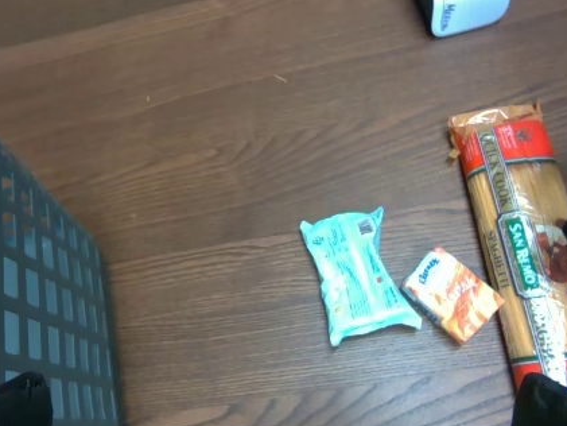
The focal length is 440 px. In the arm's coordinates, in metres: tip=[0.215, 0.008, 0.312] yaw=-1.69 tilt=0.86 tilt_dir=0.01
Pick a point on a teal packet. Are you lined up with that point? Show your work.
Teal packet: at (368, 308)
Where the gripper would land if it went straight down: (324, 416)
Offset right in the picture ~ 0.043 m
Offset up in the picture ~ 0.091 m
Picture right, in the arm's axes = (cos(yaw), sin(yaw)) = (cos(-1.69), sin(-1.69)) = (-0.119, -0.993)
Picture up, in the arm's axes = (-sin(yaw), cos(yaw)) = (0.993, -0.119)
Move = offset right * picture right + offset up * picture up = 0.043 * (-0.119, -0.993) + 0.091 * (0.993, -0.119) = (0.085, -0.054) m
New position = tip + move = (0.215, 0.008) + (0.085, -0.054) = (0.300, -0.046) m
Length of the move = sqrt(0.085**2 + (-0.054)**2) = 0.101 m
Lined up (within 0.02 m)? 0.101 >= 0.02, so no
